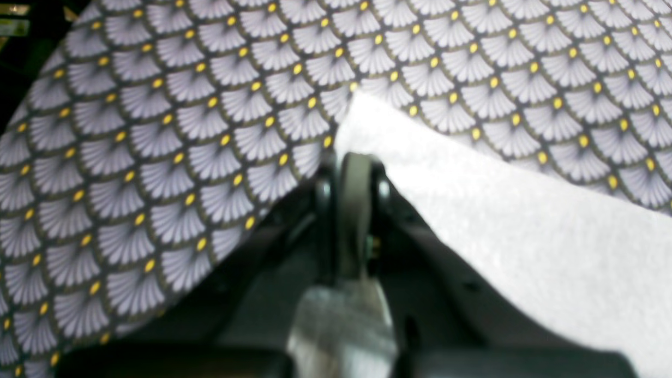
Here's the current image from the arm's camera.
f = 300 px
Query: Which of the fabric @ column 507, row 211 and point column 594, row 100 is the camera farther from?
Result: Point column 594, row 100 is deeper.
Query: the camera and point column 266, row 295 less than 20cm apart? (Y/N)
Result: Y
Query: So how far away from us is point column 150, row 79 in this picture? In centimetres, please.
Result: I'd estimate 19.2cm.
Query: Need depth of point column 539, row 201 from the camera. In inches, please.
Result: Looks like 6.0in.
